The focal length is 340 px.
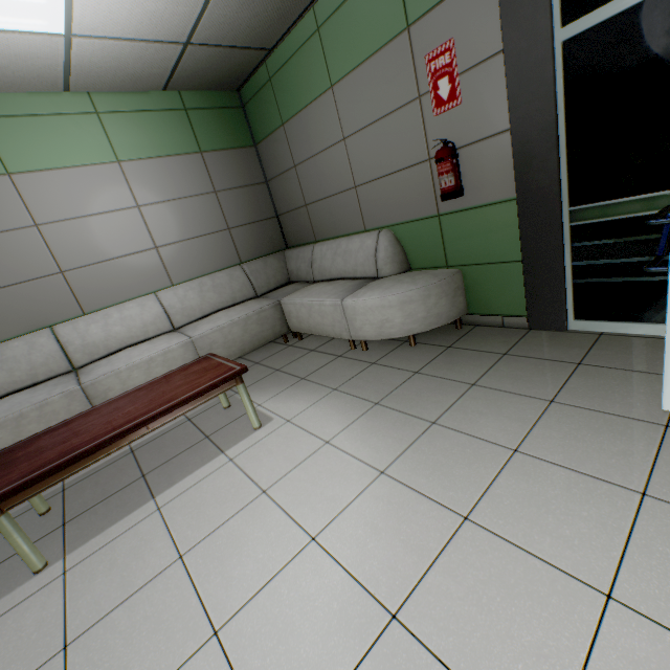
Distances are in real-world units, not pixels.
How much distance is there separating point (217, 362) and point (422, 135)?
8.81 ft

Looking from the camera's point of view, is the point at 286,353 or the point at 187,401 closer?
the point at 187,401

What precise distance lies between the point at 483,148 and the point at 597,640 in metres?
2.97

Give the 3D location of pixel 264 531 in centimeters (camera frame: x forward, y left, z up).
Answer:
(171, 36, -100)

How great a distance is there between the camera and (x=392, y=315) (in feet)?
10.3

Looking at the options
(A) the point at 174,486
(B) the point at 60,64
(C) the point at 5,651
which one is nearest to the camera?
(C) the point at 5,651

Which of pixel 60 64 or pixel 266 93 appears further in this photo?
pixel 266 93

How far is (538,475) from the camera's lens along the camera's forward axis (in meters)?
1.58

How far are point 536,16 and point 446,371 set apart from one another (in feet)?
7.91

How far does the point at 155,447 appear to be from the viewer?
2.82 m

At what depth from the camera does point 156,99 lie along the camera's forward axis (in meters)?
4.03

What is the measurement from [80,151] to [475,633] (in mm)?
5058

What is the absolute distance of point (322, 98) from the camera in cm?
365

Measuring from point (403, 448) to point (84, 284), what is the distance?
12.7 feet

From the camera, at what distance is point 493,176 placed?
8.90 feet

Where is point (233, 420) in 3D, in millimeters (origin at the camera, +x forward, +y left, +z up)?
(2889, 871, -736)

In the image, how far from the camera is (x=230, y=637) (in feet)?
4.23

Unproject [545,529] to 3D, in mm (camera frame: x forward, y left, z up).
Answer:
(1343, -846, -778)

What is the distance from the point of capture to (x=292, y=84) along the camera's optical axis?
12.7 ft

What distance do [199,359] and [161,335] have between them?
141 centimetres

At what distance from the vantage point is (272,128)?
4.45 metres

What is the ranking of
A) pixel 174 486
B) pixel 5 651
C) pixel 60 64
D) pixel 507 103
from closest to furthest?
pixel 5 651 < pixel 174 486 < pixel 507 103 < pixel 60 64

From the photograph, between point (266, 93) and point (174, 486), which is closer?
point (174, 486)
